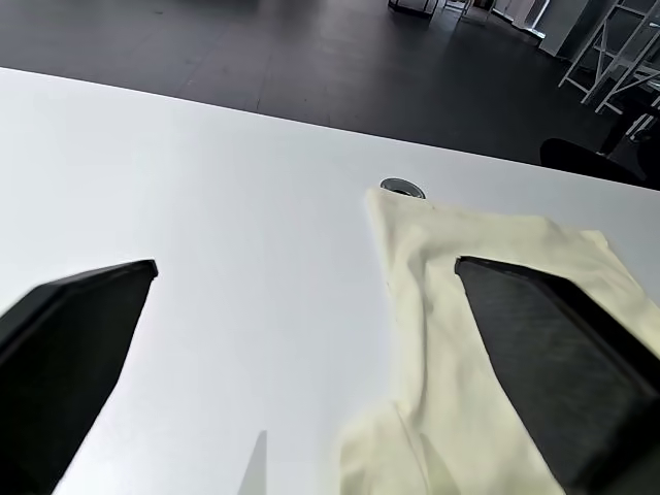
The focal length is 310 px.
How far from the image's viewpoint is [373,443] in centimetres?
19.4

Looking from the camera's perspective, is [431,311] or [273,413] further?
[431,311]

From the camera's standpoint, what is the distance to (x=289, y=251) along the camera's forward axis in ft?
0.963

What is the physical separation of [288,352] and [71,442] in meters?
0.164

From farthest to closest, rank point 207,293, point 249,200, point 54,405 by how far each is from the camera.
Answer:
1. point 249,200
2. point 207,293
3. point 54,405

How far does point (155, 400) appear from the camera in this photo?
0.613 feet

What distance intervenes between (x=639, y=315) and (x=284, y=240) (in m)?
0.390

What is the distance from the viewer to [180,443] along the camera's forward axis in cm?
17.5

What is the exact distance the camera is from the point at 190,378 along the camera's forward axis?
0.654 ft

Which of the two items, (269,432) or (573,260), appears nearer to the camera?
(269,432)

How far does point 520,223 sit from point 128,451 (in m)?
0.458

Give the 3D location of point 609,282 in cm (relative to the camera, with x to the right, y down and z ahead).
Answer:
(32.8, 2.4, 36.5)

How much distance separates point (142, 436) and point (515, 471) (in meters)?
0.226

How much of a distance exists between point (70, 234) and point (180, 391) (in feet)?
0.561

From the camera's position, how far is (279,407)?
7.80 inches

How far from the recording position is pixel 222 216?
30.6cm

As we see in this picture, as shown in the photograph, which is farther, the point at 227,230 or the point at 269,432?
the point at 227,230

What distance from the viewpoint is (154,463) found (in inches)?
6.57

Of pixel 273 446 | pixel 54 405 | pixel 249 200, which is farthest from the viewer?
pixel 249 200

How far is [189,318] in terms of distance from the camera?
227mm

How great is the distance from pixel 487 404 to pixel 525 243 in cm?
23.5

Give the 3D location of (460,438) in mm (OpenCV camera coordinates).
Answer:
(86, 116, 205)

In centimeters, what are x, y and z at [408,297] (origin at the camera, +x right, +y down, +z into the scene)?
(7.1, 3.2, 28.1)
